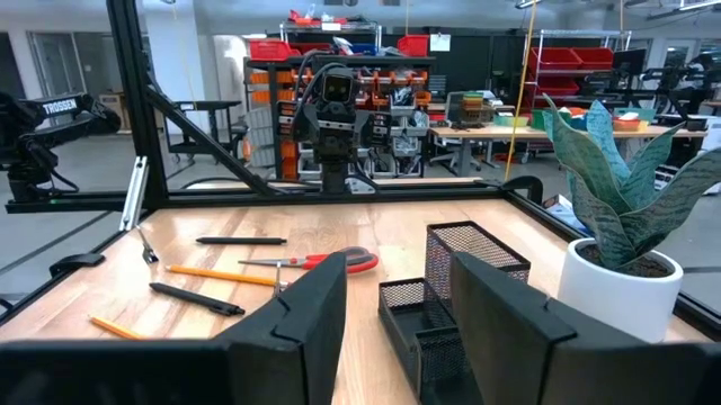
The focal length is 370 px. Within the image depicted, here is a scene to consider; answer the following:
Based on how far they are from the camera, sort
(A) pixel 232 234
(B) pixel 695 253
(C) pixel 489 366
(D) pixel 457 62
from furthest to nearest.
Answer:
(D) pixel 457 62 → (B) pixel 695 253 → (A) pixel 232 234 → (C) pixel 489 366

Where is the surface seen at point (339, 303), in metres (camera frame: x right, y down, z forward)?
(-0.005, 0.024, 0.087)

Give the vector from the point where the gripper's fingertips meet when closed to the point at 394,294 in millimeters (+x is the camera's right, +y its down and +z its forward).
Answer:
(24, 76, 277)

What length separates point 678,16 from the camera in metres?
4.194

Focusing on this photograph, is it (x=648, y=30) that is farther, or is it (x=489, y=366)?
(x=648, y=30)

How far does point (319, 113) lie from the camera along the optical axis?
0.579 m

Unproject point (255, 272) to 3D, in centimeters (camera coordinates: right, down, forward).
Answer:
(-14.2, 9.1, 48.4)

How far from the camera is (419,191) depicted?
769 millimetres

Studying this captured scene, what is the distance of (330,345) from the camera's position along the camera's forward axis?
0.260 feet

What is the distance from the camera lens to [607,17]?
4.465 metres

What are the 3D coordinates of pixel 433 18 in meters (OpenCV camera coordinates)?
(0.844, -2.215, 4.307)

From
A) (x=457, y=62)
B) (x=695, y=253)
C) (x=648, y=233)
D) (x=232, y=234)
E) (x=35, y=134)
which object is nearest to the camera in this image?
(x=648, y=233)

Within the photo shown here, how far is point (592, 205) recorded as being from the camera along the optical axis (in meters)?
0.332

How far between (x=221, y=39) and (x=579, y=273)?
5091 mm

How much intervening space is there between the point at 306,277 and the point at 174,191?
0.766 meters

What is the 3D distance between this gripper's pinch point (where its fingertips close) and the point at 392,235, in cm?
49.3

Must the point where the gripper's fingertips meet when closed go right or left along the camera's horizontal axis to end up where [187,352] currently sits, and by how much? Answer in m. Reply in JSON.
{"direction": "left", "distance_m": 0.027}

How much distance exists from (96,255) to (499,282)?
1.978 ft

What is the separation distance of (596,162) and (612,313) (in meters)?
0.145

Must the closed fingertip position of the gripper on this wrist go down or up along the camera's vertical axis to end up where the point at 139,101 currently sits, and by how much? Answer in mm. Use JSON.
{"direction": "up", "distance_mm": 203}

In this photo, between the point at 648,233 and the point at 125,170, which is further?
the point at 125,170

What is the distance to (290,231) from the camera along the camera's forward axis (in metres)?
0.615

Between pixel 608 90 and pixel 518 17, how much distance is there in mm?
1413

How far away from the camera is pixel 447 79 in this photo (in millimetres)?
4237

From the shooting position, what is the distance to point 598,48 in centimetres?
411.7

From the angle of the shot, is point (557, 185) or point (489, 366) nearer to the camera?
point (489, 366)

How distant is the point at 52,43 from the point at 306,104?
5572mm
